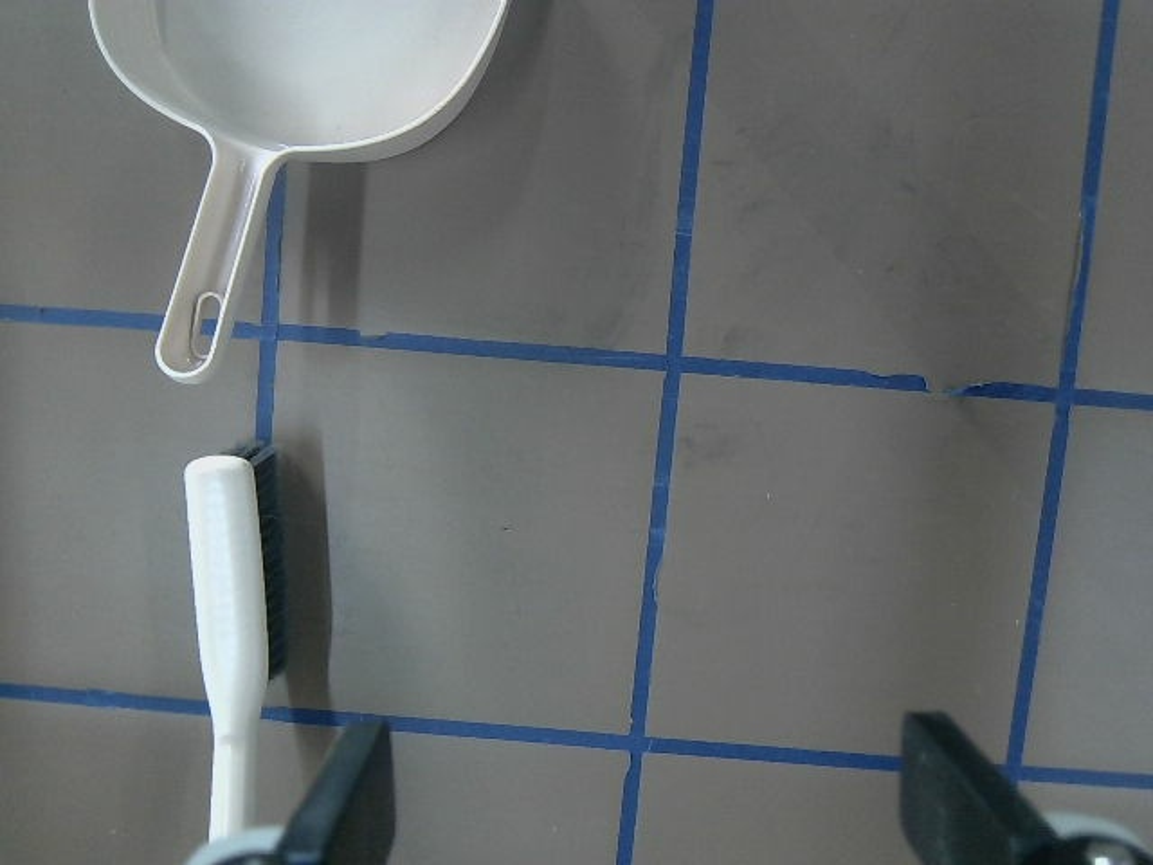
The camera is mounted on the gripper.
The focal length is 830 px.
Q1. Ignoring left and right, is the white dustpan up or down from the dustpan handle in the picture?
A1. up

Q2. Horizontally speaking, does the white dustpan need to move left or right to be in the middle of the image?
A2. right

Q3. Is the dustpan handle narrower than 6.8 cm or not? Write 1 for yes and 0 for no.
A3. 1

